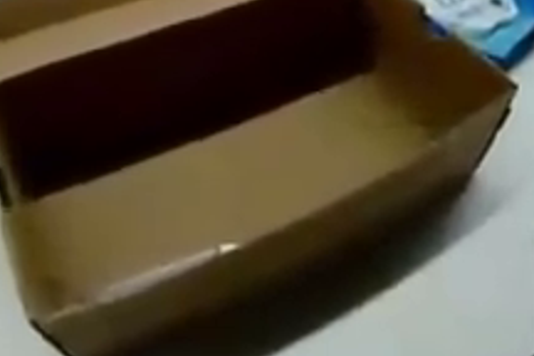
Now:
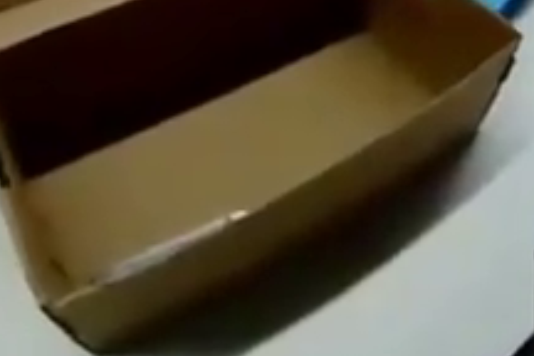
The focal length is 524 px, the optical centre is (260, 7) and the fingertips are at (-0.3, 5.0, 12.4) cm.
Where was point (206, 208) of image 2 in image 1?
[199, 237]
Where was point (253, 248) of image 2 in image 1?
[235, 281]
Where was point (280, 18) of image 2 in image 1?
[284, 57]
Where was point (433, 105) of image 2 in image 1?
[430, 148]
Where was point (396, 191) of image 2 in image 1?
[389, 230]
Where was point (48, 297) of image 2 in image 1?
[38, 313]
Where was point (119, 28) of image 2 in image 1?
[129, 60]
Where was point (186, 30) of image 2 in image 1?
[192, 66]
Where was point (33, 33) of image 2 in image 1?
[44, 62]
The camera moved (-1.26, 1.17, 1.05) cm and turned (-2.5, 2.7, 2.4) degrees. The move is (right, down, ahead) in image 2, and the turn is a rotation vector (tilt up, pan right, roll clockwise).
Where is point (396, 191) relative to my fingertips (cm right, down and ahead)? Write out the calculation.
Match in image 1: (389, 230)
Lens distortion: too large to triangulate
Depth ≈ 30.0 cm
Right of the camera ≈ 8.4 cm
Down from the camera ≈ 11.3 cm
From the fingertips = (right, down, depth) − fingertips = (8.4, 11.3, 30.0) − (-0.3, 5.0, 12.4) = (8.7, 6.3, 17.6) cm
Is that point where the fingertips would close? no
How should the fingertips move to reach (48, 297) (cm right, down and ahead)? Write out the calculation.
Match in image 1: (38, 313)
Lens distortion: too large to triangulate
Depth ≈ 17.1 cm
Right of the camera ≈ -8.4 cm
Down from the camera ≈ 11.4 cm
From the fingertips = (right, down, depth) − fingertips = (-8.4, 11.4, 17.1) − (-0.3, 5.0, 12.4) = (-8.1, 6.4, 4.7) cm
Is that point where the fingertips would close? no
